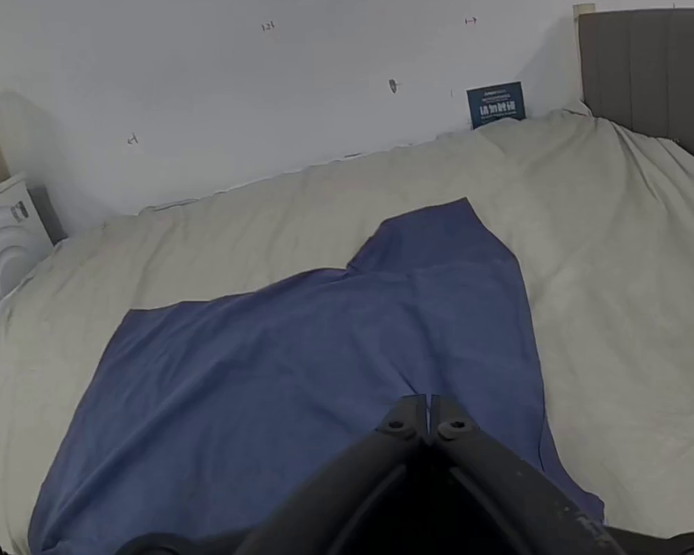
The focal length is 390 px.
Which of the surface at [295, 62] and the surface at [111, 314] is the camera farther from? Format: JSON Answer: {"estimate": "surface at [295, 62]"}
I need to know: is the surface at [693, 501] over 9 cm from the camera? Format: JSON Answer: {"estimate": true}
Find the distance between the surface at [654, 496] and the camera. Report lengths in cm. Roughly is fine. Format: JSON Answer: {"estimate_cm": 20}
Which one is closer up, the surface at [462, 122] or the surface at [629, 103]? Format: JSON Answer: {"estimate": "surface at [629, 103]"}
